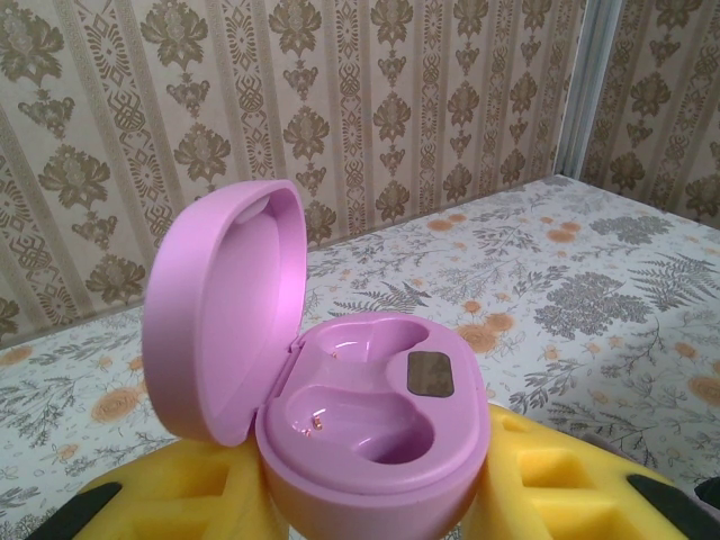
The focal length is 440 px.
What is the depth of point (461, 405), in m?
0.073
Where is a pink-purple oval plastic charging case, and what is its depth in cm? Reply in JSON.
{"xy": [366, 405], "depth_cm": 7.7}
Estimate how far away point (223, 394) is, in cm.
7.4
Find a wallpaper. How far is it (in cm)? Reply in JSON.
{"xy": [654, 151], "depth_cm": 76.8}
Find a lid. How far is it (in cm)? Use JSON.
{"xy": [226, 287], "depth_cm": 8.1}
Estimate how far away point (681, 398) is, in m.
0.398
